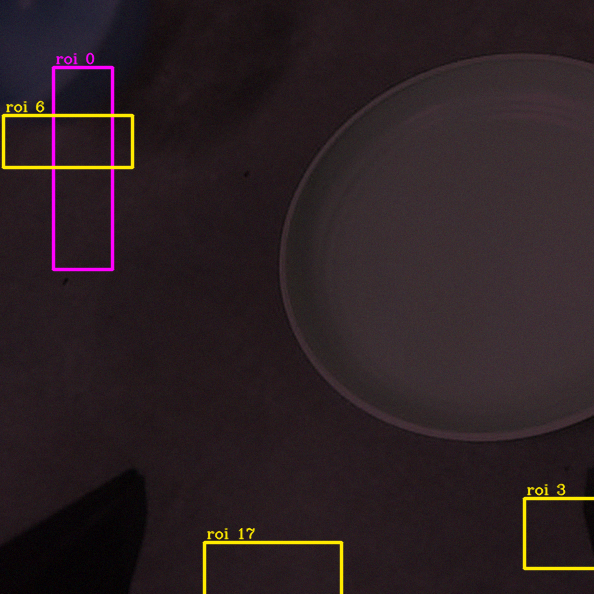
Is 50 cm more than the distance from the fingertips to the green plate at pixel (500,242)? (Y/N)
Y

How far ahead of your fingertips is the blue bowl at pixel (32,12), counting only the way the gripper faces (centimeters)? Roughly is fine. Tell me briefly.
Still 39 cm.

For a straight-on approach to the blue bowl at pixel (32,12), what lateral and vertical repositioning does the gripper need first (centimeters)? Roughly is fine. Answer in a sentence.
Correction is 20 cm to the left and 8 cm up.

